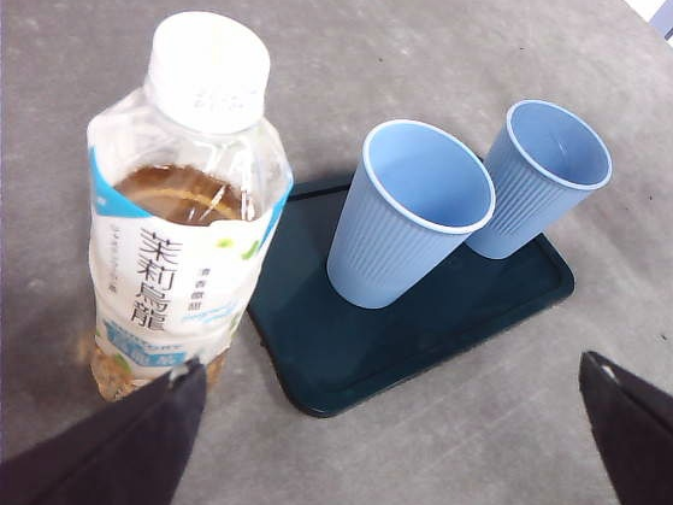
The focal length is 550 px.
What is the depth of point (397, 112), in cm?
51.6
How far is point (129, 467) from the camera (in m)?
0.093
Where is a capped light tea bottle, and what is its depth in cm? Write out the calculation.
Pixel: (182, 216)
Endpoints: (91, 206), (282, 204)
Size in pixels = √((282 - 91)² + (206 - 204)²) = 191 px
True size ≈ 5.8 cm
Distance from the camera = focal length · true size / size in pixels = 550 · 5.8 / 191 = 16.7 cm
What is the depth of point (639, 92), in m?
0.752
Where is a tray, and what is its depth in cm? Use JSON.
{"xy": [362, 360], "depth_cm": 34.6}
